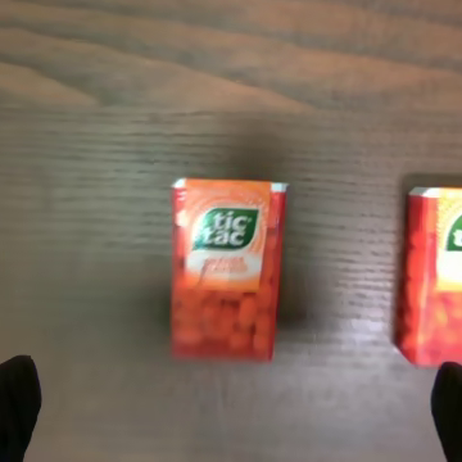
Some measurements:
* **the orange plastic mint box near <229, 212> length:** 6.0 cm
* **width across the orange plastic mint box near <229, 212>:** 3.5 cm
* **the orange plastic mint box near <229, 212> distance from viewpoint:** 13.4 cm
